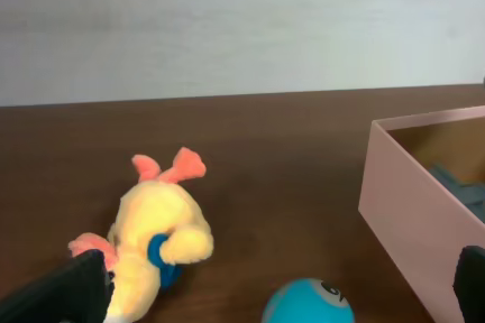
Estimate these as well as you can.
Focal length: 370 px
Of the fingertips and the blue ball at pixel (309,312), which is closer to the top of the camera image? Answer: the fingertips
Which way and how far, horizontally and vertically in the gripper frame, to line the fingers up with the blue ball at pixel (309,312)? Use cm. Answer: 1.3 cm right / 10.8 cm down
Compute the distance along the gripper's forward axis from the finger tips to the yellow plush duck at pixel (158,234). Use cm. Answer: 13.8 cm
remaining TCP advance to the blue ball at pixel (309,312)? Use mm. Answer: 72 mm
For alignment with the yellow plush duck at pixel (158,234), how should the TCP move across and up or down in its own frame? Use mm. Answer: 94 mm left / 109 mm down
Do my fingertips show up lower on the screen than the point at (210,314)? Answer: no
